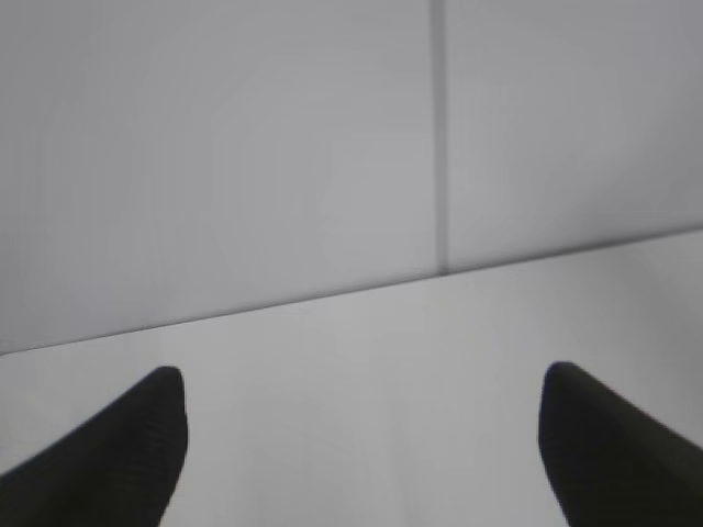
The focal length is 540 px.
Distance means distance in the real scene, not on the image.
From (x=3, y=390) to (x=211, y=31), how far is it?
0.374m

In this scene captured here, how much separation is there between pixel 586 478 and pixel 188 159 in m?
0.373

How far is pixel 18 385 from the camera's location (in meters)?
0.488

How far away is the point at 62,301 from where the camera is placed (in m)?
0.492

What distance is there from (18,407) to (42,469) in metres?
0.481

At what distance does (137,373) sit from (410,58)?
0.349 meters

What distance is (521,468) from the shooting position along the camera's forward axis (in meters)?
0.388

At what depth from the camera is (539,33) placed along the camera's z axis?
381 millimetres

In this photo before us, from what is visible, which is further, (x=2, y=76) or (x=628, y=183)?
(x=628, y=183)

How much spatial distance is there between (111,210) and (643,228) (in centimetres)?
49.3

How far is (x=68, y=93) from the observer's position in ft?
1.180

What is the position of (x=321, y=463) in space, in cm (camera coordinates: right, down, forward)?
(-2.3, 16.4, 40.7)

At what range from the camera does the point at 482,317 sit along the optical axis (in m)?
0.480

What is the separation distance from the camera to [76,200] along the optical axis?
41.9 cm

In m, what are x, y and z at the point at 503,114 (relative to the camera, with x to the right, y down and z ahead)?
(0.119, -0.103, 0.425)

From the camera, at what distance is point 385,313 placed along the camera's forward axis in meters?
0.493

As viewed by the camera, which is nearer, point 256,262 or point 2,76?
point 2,76

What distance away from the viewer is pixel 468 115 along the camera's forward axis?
420 millimetres

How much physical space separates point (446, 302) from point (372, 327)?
73 millimetres

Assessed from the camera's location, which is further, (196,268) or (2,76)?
(196,268)

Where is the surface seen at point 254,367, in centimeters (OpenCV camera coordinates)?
(-8.4, 10.6, 46.9)
